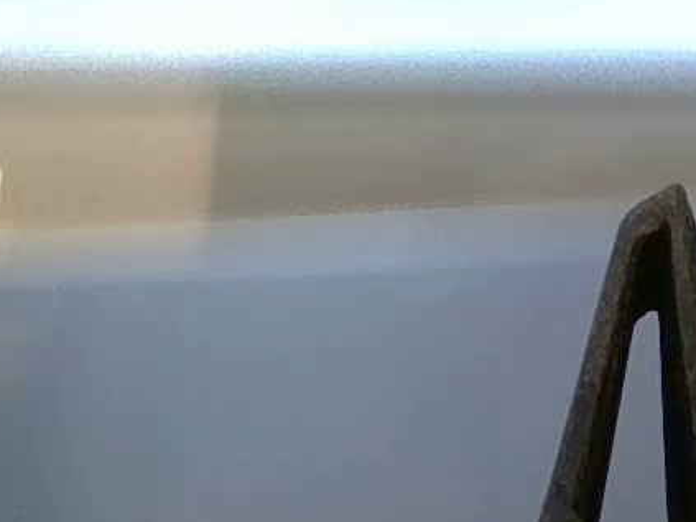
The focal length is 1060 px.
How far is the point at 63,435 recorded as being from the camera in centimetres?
34.6

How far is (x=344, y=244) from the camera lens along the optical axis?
11.65 inches

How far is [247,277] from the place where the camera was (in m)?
0.301

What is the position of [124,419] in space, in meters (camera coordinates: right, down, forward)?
(-0.065, 0.048, 0.343)

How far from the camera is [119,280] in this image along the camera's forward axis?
0.972ft

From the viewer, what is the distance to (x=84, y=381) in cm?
32.6

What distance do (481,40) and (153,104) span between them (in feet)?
0.316

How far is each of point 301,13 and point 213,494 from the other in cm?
16.6

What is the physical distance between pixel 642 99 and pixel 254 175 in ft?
0.401

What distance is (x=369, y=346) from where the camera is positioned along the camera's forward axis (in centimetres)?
33.0

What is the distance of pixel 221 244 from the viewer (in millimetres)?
291

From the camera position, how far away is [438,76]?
1.072 ft

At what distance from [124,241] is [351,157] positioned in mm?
63

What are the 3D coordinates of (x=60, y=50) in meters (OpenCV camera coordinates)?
(-0.077, -0.058, 0.320)

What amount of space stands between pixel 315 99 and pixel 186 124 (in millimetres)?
36

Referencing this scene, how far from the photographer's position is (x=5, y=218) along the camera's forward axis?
28.4 centimetres

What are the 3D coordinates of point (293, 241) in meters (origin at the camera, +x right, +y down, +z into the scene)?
(-0.013, -0.005, 0.293)
